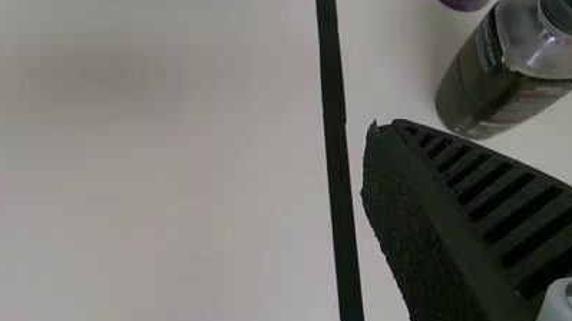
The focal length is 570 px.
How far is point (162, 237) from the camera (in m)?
0.427
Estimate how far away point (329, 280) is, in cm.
41.7
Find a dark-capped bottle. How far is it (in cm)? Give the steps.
Location: (532, 50)
Endpoints: (494, 4), (560, 97)
Size in pixels = sqrt((560 - 494)**2 + (97 - 4)**2) = 114 px
Physical size ~ 7.6 cm
Depth = focal length * physical size / size in pixels = 570 * 7.6 / 114 = 38.0 cm
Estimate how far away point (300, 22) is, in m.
0.512
